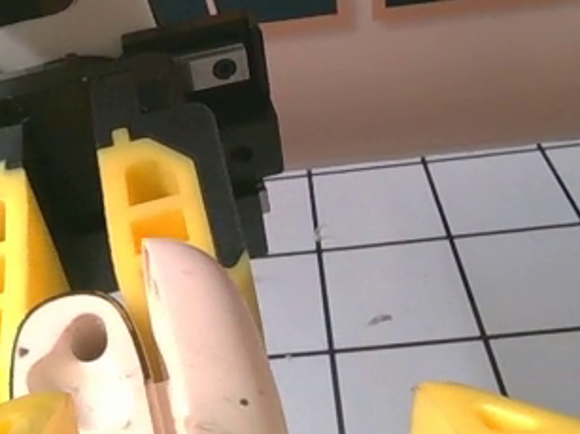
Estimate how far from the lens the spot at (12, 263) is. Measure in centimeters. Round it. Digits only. 14
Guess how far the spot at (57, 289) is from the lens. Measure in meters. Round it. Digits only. 0.15
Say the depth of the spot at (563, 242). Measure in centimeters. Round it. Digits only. 57
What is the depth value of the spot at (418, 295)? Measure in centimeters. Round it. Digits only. 54
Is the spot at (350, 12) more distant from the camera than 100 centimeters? Nope
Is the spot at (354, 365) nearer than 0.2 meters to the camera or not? Nope
